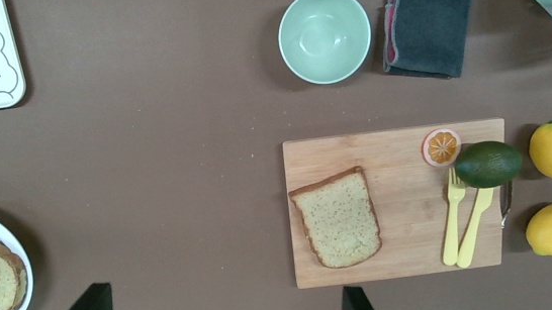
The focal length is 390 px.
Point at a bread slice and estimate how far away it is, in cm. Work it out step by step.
Pixel: (336, 207)
Edges: (305, 234), (373, 208)
Apparent span = √((373 - 305)² + (234 - 208)²) = 73 px
Physical span ≈ 10.8 cm
Distance from the camera = focal length · physical span / apparent span = 390 · 10.8 / 73 = 57.7 cm
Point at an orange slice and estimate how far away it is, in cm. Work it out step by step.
Pixel: (441, 145)
Edges: (441, 128), (441, 166)
Apparent span = 166 - 128 = 38 px
Physical span ≈ 5.6 cm
Distance from the camera = focal length · physical span / apparent span = 390 · 5.6 / 38 = 57.5 cm
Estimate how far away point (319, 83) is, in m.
0.520
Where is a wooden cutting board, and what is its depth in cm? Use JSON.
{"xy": [407, 187], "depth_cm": 59.0}
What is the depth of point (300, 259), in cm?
61.5
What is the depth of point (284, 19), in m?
0.507
